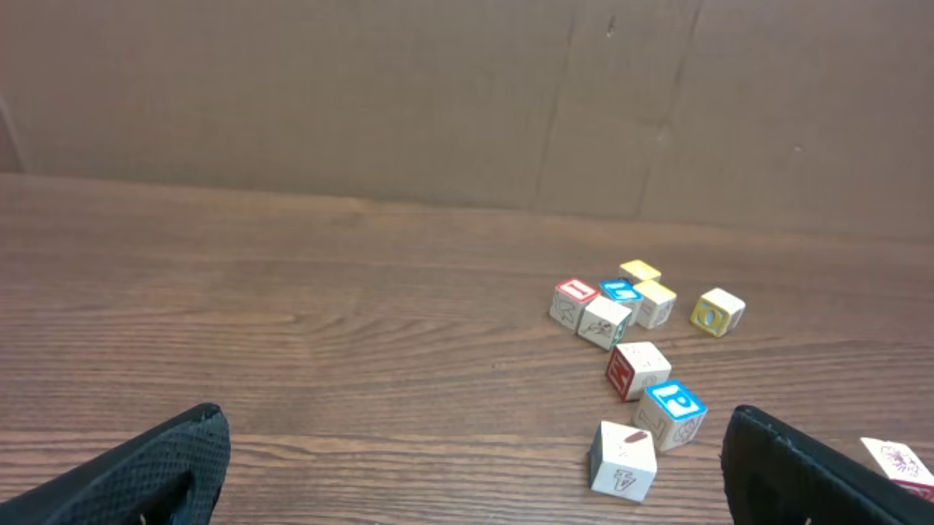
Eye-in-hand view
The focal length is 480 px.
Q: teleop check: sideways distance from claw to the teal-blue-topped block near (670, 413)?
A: 5.0in right
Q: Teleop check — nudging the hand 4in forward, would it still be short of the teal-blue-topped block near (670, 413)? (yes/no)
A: yes
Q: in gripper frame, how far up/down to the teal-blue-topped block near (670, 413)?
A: 5.6in down
